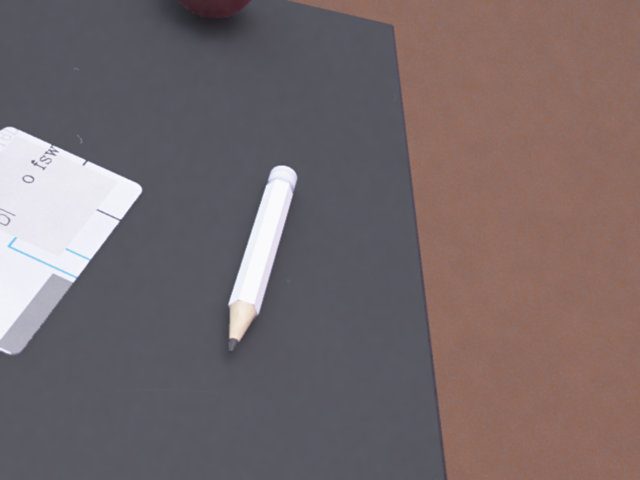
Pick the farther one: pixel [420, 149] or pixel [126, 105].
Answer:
pixel [420, 149]
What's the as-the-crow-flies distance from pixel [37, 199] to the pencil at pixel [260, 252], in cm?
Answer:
7.7 centimeters
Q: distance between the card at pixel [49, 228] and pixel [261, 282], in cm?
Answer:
7.2 centimeters
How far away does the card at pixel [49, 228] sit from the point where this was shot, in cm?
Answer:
33.8 centimeters
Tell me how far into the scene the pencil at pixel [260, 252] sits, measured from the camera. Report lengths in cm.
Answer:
34.5 centimeters
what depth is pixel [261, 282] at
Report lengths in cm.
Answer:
33.7 centimeters
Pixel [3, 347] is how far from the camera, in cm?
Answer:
30.2 centimeters
